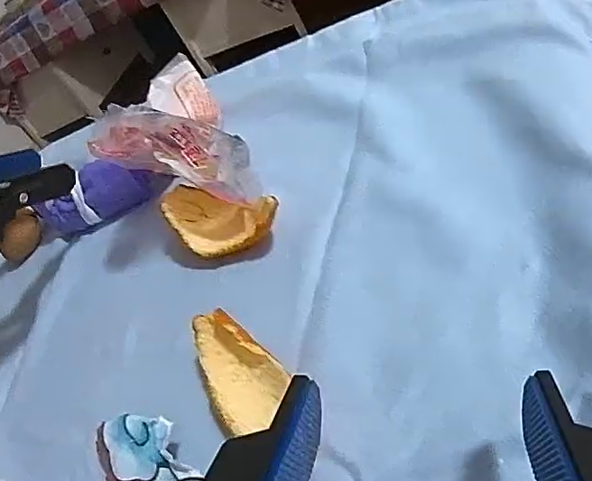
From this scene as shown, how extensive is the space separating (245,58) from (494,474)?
5.514ft

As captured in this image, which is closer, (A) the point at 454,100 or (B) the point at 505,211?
(B) the point at 505,211

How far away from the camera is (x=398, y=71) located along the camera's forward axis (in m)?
0.279

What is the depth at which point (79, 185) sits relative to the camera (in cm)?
32.8

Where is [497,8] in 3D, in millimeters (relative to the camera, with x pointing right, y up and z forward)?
(102, 125, 263)

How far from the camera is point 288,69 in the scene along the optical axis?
1.083 feet

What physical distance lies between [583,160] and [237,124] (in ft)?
0.675

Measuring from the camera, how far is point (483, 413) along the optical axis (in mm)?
148

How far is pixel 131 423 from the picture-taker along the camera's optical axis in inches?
7.40

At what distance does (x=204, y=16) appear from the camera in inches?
59.71

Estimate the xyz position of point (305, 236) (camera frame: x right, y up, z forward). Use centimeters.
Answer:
(0.4, 0.2, 24.1)

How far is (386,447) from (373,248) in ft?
0.269

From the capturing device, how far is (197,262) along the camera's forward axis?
267 mm

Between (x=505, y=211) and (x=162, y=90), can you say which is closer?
(x=505, y=211)

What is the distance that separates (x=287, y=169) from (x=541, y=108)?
0.126 m

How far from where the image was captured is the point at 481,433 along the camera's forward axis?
0.145 m

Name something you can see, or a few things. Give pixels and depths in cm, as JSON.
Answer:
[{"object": "tabletop", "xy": [476, 179], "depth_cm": 21.0}]

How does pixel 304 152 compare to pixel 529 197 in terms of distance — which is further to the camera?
pixel 304 152
